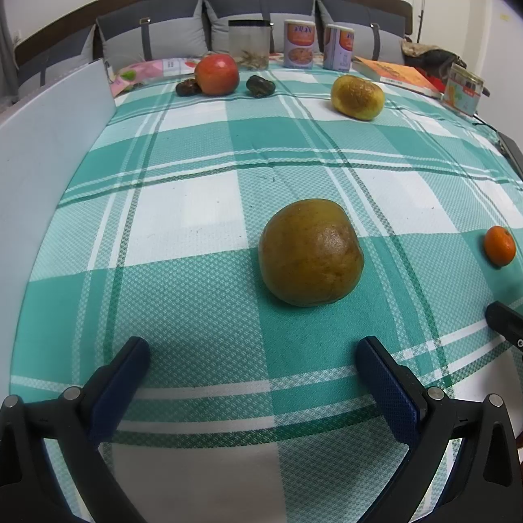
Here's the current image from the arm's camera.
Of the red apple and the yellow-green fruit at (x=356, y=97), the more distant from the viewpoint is the red apple.
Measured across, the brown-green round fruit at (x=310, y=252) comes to four centimetres.
